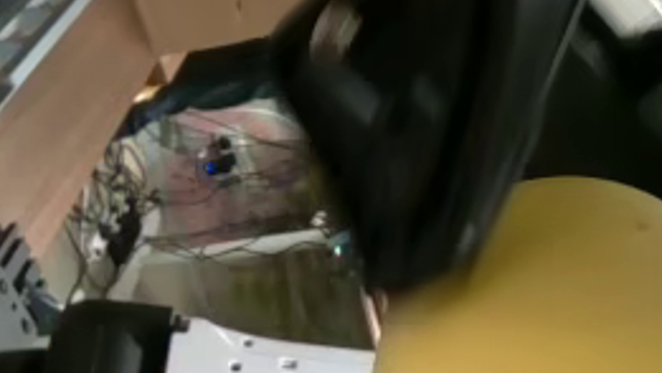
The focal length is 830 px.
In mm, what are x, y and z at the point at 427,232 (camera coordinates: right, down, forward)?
(13, 6, 107)

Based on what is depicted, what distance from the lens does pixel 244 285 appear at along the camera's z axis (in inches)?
110.71

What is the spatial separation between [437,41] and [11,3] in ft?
1.644

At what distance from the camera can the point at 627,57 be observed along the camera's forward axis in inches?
6.26

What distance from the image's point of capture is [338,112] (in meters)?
0.134

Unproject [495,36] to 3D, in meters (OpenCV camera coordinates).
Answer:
(0.022, -0.020, 0.109)

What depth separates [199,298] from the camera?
9.121 ft

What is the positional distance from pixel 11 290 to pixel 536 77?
0.512m

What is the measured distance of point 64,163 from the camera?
68.7cm

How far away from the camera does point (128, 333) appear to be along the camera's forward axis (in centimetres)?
44.2

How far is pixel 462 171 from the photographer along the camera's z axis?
0.349 ft

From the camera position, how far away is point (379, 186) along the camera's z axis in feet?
0.394

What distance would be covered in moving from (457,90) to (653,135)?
0.184 feet

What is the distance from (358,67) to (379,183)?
27 millimetres

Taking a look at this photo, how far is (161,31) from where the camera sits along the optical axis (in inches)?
36.83

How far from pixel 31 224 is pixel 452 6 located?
0.559 meters

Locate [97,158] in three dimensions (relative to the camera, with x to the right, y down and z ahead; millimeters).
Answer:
(-208, -24, 743)
